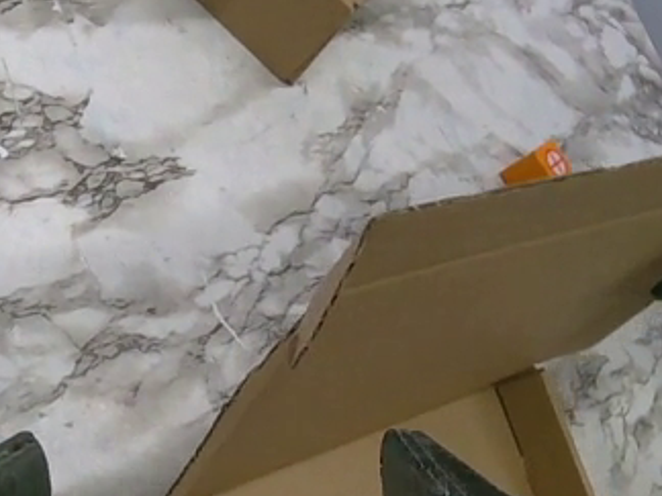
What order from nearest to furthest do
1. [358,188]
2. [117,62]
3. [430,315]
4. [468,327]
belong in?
[430,315]
[468,327]
[117,62]
[358,188]

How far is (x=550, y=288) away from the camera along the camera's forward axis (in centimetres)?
27.9

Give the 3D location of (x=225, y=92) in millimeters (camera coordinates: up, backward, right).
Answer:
(77, -414, -54)

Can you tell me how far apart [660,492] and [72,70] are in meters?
0.427

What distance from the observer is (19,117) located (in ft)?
1.090

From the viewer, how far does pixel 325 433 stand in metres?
0.320

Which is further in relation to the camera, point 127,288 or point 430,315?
point 127,288

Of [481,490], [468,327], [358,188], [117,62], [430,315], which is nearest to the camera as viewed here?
[481,490]

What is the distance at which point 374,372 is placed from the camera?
276 millimetres

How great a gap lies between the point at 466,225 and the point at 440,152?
1.055 ft

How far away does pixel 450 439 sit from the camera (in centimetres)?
38.9

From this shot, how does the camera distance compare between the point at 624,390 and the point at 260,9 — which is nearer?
the point at 260,9

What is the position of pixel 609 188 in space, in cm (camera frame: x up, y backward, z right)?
(1.5, -21.7, 7.1)

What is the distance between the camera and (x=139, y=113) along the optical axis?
37.4cm

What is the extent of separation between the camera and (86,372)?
30.3cm

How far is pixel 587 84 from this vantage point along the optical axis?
0.668 metres

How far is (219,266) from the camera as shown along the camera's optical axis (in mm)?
366

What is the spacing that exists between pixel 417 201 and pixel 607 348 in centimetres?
17.2

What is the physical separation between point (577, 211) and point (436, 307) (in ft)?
0.160

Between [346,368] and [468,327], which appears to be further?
[468,327]

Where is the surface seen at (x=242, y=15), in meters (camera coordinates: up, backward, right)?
(0.118, -0.425, -0.046)

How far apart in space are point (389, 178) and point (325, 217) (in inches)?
2.44

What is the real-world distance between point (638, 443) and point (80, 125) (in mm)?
389
